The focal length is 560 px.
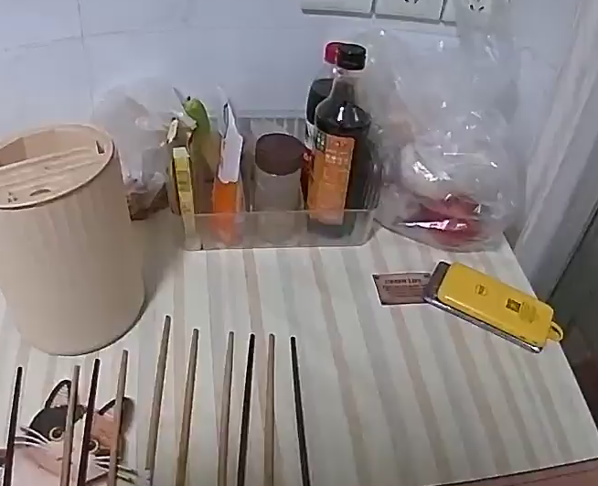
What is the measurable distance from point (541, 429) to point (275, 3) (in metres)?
0.576

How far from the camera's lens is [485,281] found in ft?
2.164

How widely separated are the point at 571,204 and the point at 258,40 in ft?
1.529

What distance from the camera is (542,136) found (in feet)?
2.331

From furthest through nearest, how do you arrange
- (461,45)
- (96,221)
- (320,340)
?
(461,45), (320,340), (96,221)

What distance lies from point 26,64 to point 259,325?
447 millimetres

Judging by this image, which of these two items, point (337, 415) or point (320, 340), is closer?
point (337, 415)

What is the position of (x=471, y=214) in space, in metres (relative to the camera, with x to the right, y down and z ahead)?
(0.214, -0.040, 0.680)

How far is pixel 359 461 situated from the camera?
0.499 meters

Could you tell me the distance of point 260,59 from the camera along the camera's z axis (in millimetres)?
692

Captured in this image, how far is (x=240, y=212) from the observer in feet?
2.182

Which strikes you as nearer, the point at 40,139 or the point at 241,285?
the point at 40,139

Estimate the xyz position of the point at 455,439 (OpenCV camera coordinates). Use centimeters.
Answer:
(16.0, 19.3, 52.5)

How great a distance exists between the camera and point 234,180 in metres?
0.622

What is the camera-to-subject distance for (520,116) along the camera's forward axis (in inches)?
28.83

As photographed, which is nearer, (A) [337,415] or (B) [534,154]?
(A) [337,415]

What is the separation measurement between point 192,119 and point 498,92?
39.6cm

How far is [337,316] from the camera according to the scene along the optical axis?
0.632 meters

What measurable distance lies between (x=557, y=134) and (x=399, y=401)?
0.412 metres

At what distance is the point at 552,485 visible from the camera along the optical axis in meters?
0.491

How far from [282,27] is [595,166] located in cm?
43.5

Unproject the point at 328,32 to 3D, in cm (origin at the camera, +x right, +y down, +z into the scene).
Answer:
(3.8, -26.9, 68.1)

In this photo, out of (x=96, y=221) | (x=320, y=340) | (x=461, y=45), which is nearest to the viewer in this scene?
(x=96, y=221)
